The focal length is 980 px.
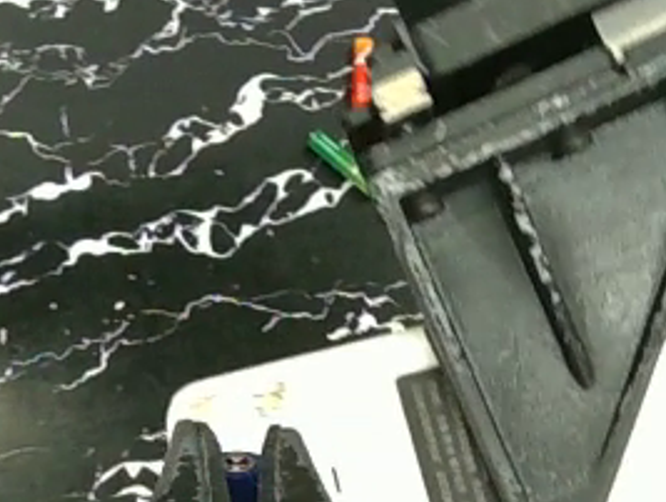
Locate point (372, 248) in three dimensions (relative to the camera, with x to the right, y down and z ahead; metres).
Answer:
(0.019, -0.001, 0.496)

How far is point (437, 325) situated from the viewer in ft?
0.61

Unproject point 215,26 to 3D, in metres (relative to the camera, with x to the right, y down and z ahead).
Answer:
(-0.062, -0.116, 0.516)

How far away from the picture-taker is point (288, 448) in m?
0.13

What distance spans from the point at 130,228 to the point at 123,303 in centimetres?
3.8

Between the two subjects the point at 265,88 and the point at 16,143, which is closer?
the point at 16,143

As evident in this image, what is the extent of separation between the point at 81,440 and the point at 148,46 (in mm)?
204

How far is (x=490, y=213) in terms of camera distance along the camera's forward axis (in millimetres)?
195

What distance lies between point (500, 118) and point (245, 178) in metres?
0.32

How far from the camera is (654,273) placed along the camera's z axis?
19.2 centimetres

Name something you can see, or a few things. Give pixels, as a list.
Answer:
- green battery (330, 153)
- red battery (360, 83)

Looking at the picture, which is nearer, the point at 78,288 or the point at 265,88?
the point at 78,288

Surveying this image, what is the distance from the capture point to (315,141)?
502 millimetres

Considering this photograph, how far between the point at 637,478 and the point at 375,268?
303mm

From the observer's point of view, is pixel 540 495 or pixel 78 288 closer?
pixel 540 495

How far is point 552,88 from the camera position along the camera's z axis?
183 millimetres

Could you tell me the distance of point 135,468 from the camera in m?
0.42

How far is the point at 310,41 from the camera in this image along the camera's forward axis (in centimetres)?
53.0
